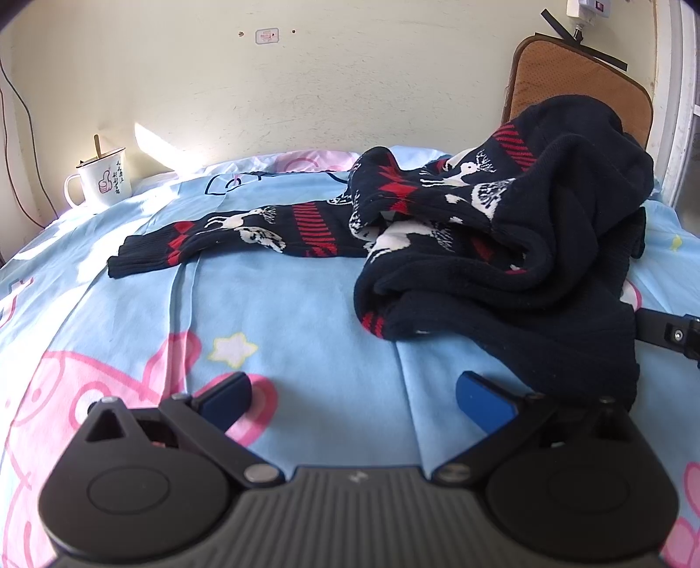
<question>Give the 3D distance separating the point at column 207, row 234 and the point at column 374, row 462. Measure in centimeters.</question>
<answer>Approx. 20.5 cm.</answer>
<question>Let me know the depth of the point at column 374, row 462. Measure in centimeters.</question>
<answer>Approx. 12.1 cm.</answer>
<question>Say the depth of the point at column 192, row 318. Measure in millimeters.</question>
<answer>Approx. 186 mm.</answer>
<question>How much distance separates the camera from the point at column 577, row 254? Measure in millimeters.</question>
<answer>Approx. 161 mm.</answer>
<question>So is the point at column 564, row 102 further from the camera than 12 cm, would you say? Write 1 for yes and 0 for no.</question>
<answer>1</answer>
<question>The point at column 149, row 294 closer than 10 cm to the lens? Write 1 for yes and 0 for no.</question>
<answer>0</answer>
